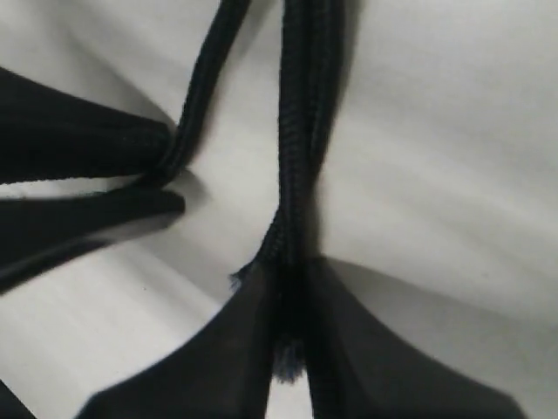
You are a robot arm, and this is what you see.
Find the distance between point (158, 135) and the camera. Measure in mm. Digits only.
Answer:
129
How far does point (158, 135) sit from point (400, 154), in mm? Digits only.
Answer:
71
Give the 3D distance separating point (104, 69) and point (188, 296). Measure in mm. Digits only.
Answer:
82
